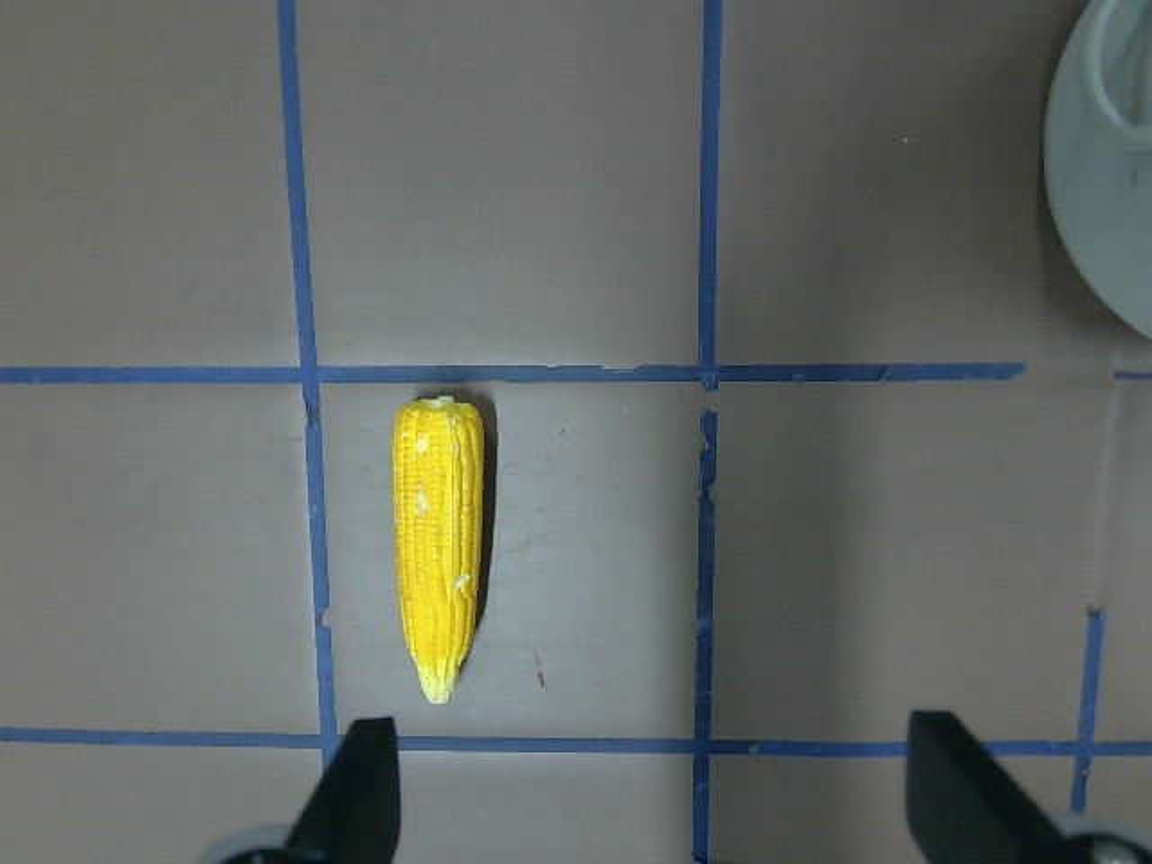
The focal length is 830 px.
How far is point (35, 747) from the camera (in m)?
0.556
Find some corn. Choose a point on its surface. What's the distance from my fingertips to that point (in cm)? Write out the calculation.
Where the fingertips would meet: pixel (645, 734), depth: about 16.0 cm
Corn: pixel (438, 440), depth: about 46.6 cm
Forward = object depth - fingertip depth = 46.6 - 16.0 = 30.6 cm
Right of the fingertips: about -9.2 cm
Down from the fingertips: about -5.5 cm
Straight-line distance = sqrt(forward^2 + right^2 + down^2) = sqrt(30.6^2 + (-9.2)^2 + (-5.5)^2) = 32.4 cm
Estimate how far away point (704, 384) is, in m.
0.501
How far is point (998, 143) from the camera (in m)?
0.473
